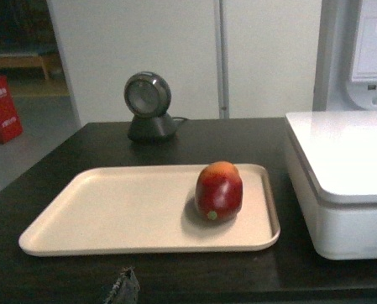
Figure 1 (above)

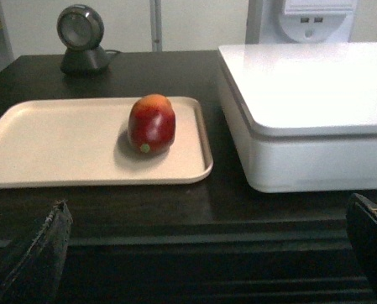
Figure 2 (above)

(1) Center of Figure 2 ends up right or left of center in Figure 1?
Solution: Right.
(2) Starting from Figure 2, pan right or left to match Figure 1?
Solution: Left.
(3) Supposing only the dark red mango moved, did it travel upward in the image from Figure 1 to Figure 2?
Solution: Yes.
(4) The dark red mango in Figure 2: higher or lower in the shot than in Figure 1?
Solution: Higher.
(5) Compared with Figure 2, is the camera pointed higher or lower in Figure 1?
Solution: Higher.
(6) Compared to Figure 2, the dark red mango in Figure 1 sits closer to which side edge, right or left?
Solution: Right.
